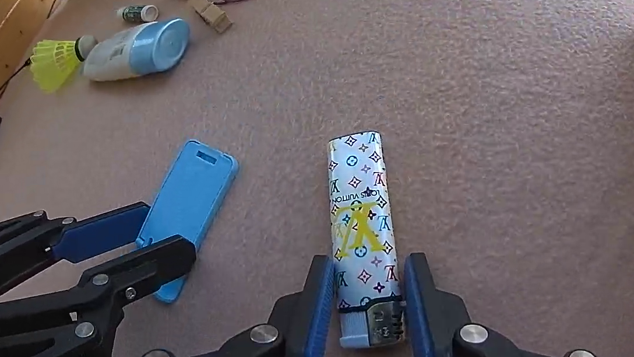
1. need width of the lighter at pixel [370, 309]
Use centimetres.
Somewhere near 2.2 centimetres.
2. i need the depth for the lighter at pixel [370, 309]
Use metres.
0.115 metres, roughly.
